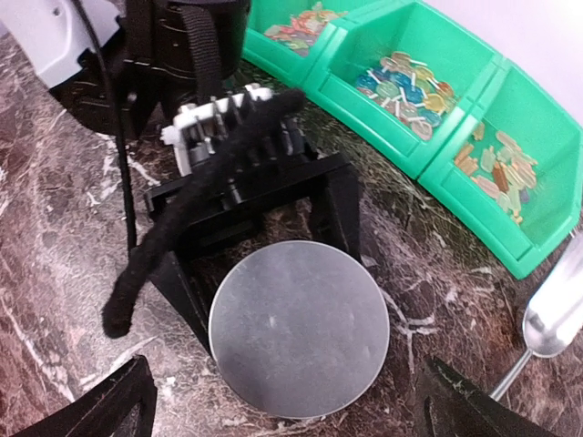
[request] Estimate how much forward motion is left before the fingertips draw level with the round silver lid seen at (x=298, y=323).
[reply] 0.039 meters
